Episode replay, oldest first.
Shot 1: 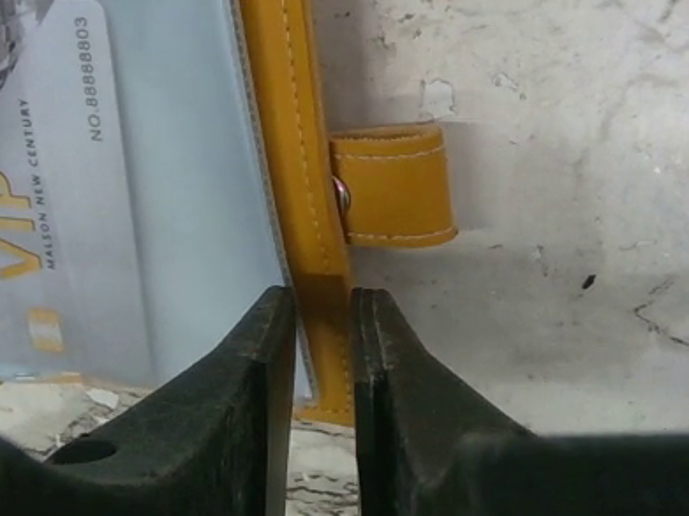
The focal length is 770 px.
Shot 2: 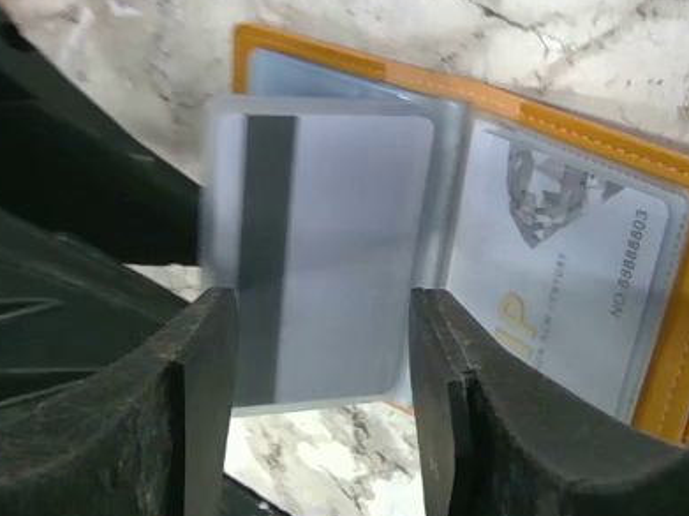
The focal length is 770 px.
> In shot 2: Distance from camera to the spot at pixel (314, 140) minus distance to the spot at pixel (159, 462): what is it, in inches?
Around 3.2 in deeper.
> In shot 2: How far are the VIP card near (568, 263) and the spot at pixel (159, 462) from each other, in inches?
Roughly 4.3 in.
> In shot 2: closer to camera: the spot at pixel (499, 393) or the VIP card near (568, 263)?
the spot at pixel (499, 393)
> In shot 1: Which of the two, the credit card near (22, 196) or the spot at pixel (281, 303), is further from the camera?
I think the credit card near (22, 196).
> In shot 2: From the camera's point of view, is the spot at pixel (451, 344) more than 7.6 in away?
no
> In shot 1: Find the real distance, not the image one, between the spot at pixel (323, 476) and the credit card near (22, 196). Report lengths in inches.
About 3.8 in apart.
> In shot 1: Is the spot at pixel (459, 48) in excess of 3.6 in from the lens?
yes
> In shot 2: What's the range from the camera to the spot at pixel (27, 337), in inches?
The camera is 6.7 in from the spot at pixel (27, 337).
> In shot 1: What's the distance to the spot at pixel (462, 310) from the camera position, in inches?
Depth: 6.5 in.
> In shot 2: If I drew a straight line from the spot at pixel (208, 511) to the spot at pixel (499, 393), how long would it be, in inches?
About 2.5 in.
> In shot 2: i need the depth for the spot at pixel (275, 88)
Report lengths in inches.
Depth: 8.7 in.
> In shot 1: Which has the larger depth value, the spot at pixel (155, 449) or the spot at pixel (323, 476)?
The spot at pixel (323, 476) is further.
